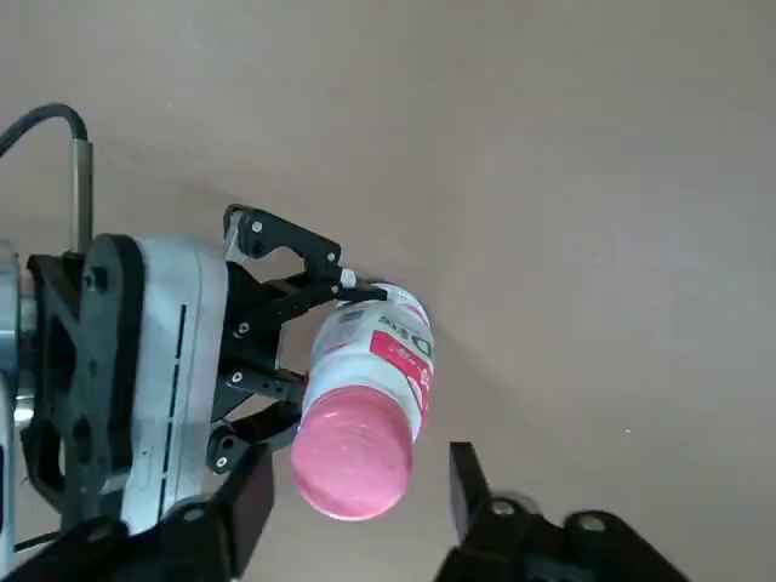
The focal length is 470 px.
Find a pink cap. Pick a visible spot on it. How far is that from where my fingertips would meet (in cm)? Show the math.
Where the fingertips would meet: at (363, 457), depth ≈ 15.6 cm
Pink cap: at (352, 451), depth ≈ 13.9 cm
Ahead = object depth - fingertip depth = 13.9 - 15.6 = -1.7 cm
Right of the fingertips ≈ -0.3 cm
Down from the fingertips ≈ -0.8 cm
Distance = sqrt(ahead^2 + right^2 + down^2) = sqrt((-1.7)^2 + (-0.3)^2 + (-0.8)^2) = 1.9 cm
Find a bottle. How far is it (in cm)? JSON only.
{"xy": [365, 405], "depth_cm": 14.7}
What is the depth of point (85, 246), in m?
0.184
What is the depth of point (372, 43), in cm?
31.1
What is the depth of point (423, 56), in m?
0.311
